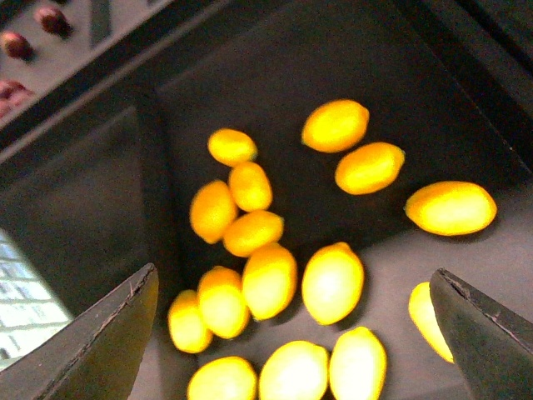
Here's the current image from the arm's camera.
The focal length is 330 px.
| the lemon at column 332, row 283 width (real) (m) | 0.079 |
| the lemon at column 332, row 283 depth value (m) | 0.357 |
